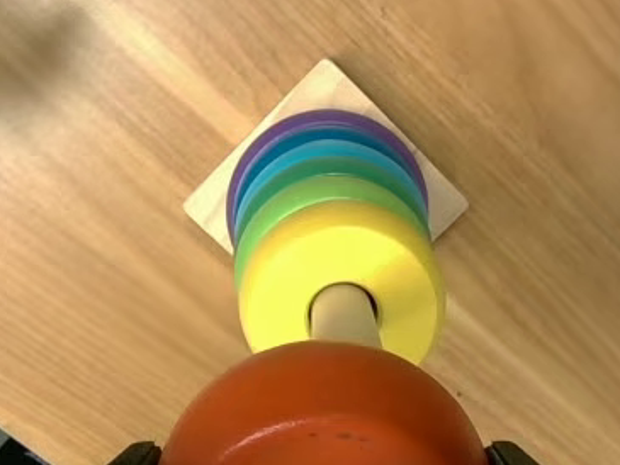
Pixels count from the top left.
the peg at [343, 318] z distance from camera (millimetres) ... 136
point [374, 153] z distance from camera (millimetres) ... 211
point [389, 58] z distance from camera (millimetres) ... 273
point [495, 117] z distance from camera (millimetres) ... 280
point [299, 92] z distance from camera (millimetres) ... 258
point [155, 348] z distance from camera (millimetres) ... 301
